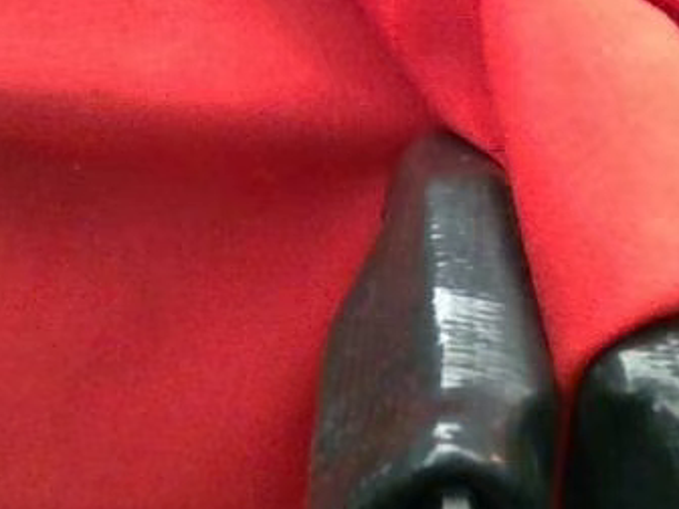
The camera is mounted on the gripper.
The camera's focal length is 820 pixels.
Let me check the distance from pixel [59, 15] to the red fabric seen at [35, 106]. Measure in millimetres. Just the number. 11
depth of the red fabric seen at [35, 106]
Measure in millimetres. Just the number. 91
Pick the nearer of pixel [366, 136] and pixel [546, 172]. pixel [546, 172]
